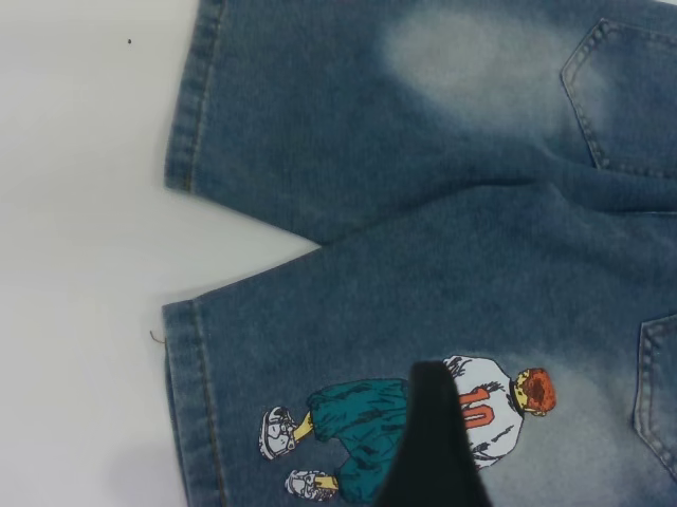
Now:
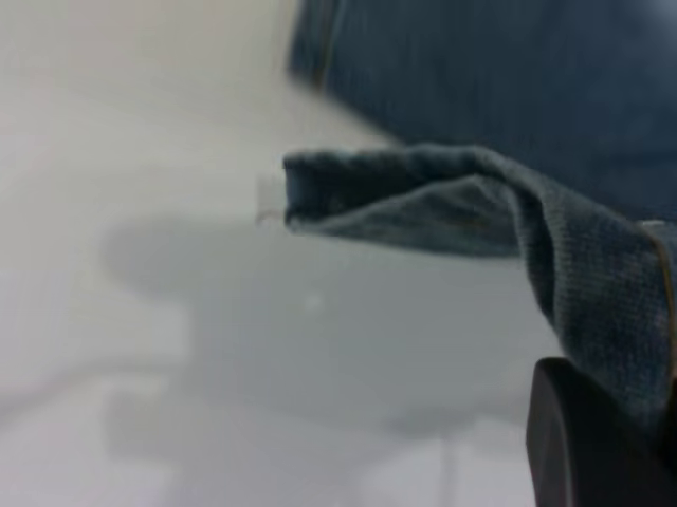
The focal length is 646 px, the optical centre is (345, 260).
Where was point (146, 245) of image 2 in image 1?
[63, 319]
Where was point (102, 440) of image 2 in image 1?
[39, 478]
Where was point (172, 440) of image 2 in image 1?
[98, 470]
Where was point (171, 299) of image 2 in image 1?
[87, 357]
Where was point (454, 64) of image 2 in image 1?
[289, 157]
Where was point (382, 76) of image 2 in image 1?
[235, 172]
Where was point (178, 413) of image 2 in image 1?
[101, 447]
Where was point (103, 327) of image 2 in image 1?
[33, 388]
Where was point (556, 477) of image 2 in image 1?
on the gripper
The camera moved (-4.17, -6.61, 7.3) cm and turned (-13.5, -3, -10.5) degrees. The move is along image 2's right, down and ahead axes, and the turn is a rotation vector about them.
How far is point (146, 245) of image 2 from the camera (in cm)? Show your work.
Match in image 1: (63, 319)
Lens distortion: small
Without the rotation = (63, 319) rotated by (13.5, 3, 10.5) degrees = (106, 118)
Disparity in y = 118 - 245 = -127 px
Pixels from centre = 118 - 260 = -142 px
Depth = (focal length * move down - pixels from centre * move ahead) / disparity = (646 * (-6.61) - (-142) * 7.3) / (-127) = (-4270.06 - (-1036.6)) / (-127) = -3233.46 / (-127) = 25.5 cm
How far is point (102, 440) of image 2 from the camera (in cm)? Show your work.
Match in image 1: (39, 478)
Lens distortion: small
Without the rotation = (39, 478) rotated by (13.5, 3, 10.5) degrees = (72, 264)
Disparity in y = 264 - 440 = -176 px
Pixels from centre = 264 - 260 = 4 px
Depth = (focal length * move down - pixels from centre * move ahead) / disparity = (646 * (-6.61) - 4 * 7.3) / (-176) = (-4270.06 - 29.2) / (-176) = -4299.26 / (-176) = 24.4 cm
